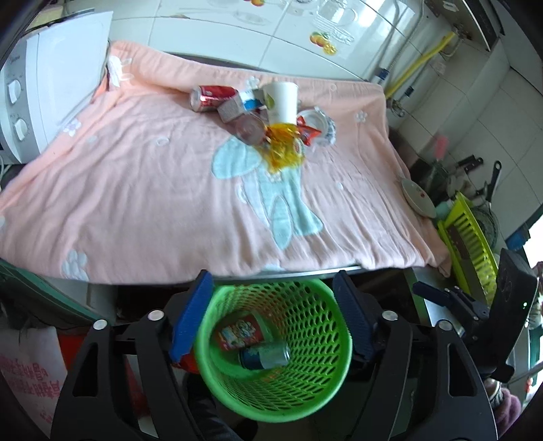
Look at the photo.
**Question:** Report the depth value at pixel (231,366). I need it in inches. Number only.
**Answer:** 16.3

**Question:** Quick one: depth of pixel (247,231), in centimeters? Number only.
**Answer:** 28.7

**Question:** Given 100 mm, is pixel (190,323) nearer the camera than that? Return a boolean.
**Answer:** true

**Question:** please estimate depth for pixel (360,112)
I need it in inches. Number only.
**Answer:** 22.8

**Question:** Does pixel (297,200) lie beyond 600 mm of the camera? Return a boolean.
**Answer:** false

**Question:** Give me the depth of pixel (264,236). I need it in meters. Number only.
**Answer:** 0.295

